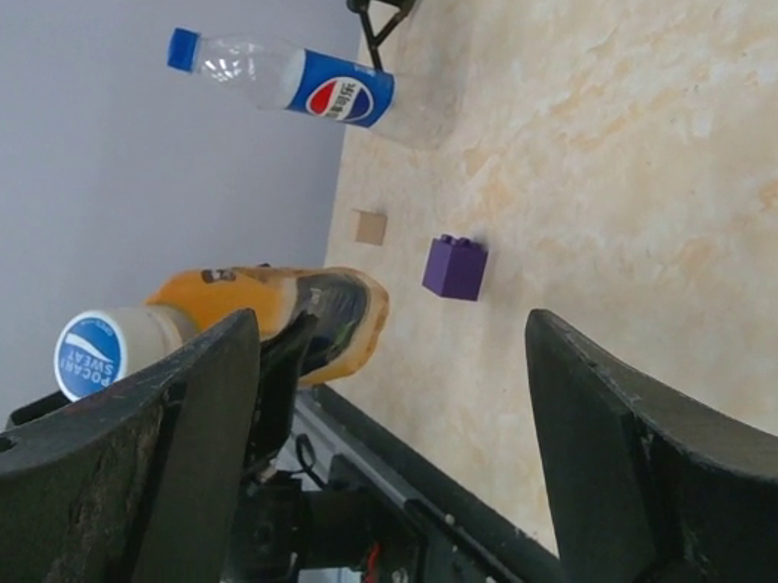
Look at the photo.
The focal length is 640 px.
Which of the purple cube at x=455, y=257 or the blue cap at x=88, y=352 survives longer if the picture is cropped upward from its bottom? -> the purple cube
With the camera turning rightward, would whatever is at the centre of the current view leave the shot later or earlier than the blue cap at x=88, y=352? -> later
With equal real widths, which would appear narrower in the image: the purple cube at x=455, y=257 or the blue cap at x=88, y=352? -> the purple cube
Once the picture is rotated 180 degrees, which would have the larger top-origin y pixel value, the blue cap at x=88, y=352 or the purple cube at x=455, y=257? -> the purple cube
